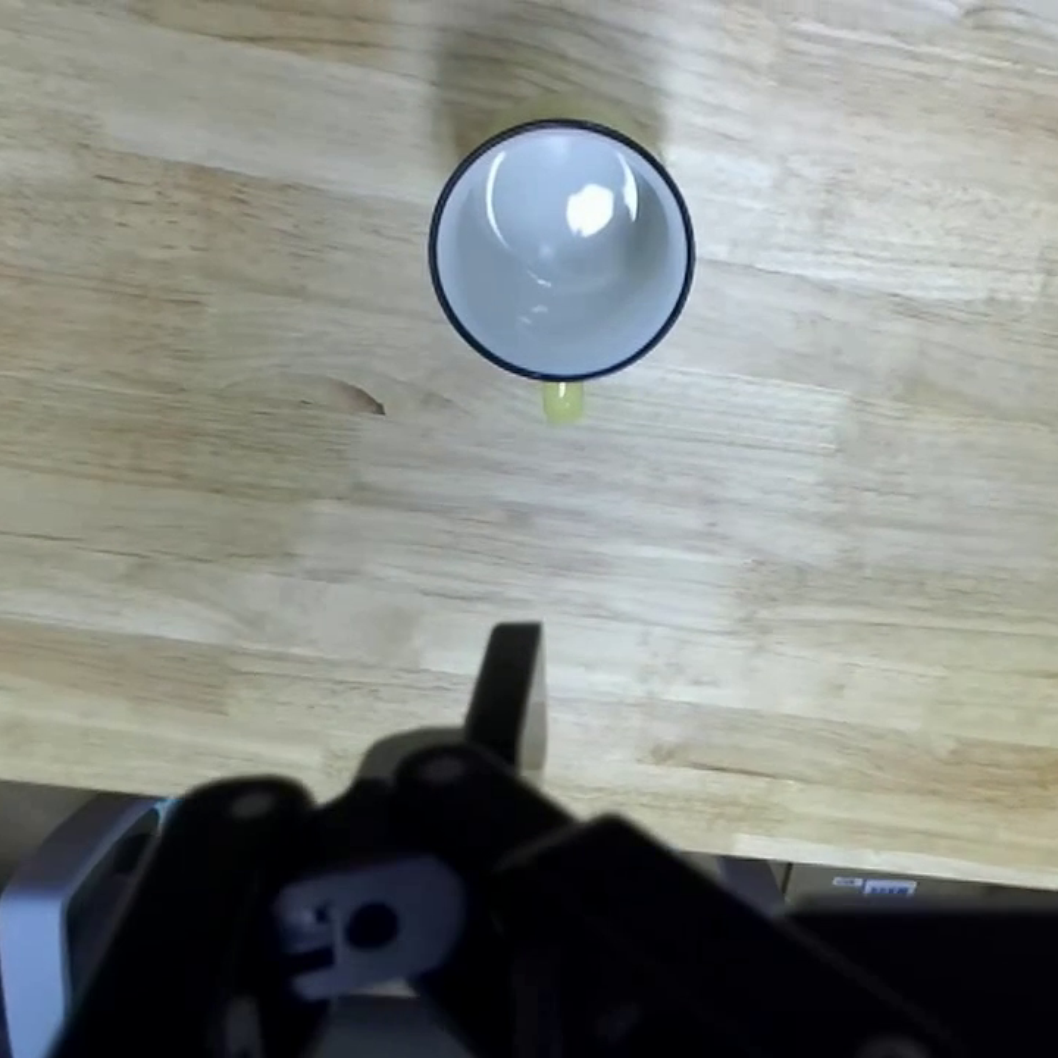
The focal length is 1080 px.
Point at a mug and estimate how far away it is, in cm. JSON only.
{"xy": [560, 250], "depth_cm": 46.7}
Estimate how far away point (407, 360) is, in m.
0.501
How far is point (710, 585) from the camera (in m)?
0.578
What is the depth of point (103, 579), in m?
0.559
